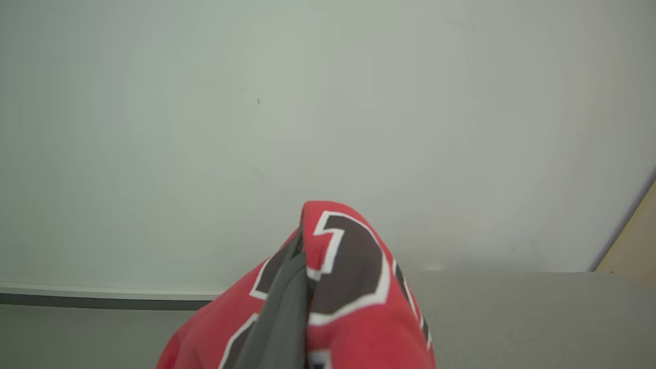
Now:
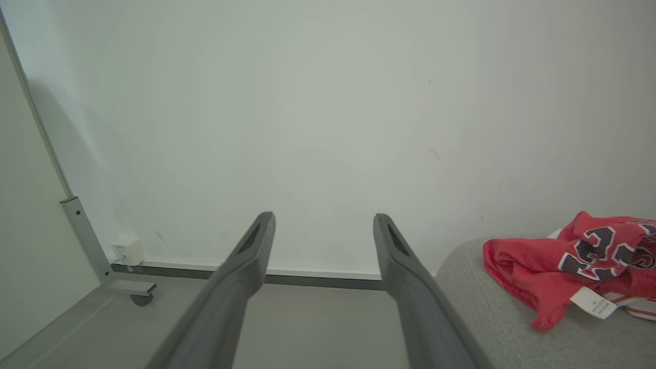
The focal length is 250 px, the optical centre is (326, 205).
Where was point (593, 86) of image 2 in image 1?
[413, 143]
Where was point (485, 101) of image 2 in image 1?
[325, 136]
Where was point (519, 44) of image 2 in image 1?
[358, 90]
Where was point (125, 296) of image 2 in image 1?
out of view
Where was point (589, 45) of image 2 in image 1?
[414, 106]
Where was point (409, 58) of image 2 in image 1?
[254, 73]
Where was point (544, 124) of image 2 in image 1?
[373, 167]
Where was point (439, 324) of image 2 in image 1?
on the gripper
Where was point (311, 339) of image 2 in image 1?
out of view
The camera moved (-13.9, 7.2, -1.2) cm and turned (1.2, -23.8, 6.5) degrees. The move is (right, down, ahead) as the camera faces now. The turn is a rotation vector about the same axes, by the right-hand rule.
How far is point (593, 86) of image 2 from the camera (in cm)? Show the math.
Same point in image 1: (413, 143)
Lens distortion: too large to triangulate
Estimated depth ~ 47.6 cm
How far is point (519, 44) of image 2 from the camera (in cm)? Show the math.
Same point in image 1: (358, 90)
Lens distortion: too large to triangulate
Estimated depth ~ 47.7 cm
